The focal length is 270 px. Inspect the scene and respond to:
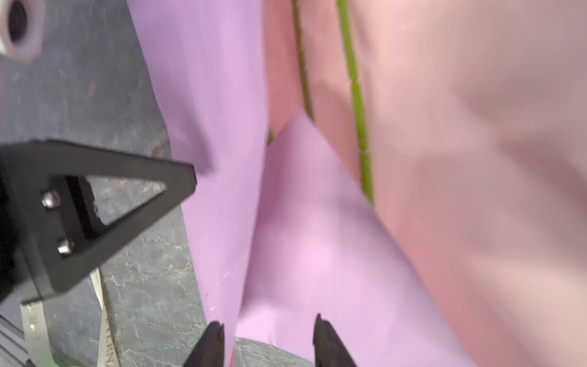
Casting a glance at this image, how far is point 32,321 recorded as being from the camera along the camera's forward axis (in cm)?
36.9

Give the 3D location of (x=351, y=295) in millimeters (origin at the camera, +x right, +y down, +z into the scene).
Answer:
(34, 64, 172)

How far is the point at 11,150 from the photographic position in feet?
0.336

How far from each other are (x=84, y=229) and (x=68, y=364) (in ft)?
1.195

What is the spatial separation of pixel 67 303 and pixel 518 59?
0.499 metres

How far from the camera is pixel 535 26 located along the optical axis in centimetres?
12.6

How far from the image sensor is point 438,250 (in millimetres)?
149

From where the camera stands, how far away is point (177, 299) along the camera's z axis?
24.2cm

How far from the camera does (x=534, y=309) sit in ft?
0.445

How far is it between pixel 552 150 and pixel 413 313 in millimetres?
97

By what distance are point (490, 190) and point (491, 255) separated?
0.029 metres

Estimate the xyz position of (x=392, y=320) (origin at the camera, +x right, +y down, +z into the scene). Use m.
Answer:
(0.056, 0.074, 0.163)

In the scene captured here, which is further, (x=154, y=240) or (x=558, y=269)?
(x=154, y=240)

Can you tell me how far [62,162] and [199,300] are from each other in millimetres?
157

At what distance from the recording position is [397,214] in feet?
0.512

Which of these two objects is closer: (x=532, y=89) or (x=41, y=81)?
(x=532, y=89)

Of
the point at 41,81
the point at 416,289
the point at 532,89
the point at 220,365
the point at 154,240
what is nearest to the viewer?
the point at 220,365

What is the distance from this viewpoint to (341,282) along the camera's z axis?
173 millimetres

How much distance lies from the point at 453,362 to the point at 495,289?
0.044 metres

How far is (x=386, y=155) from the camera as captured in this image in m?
0.156

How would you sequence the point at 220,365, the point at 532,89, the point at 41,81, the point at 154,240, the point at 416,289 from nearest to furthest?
the point at 220,365 < the point at 532,89 < the point at 416,289 < the point at 154,240 < the point at 41,81

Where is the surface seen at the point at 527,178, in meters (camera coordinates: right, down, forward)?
(0.104, -0.002, 0.132)
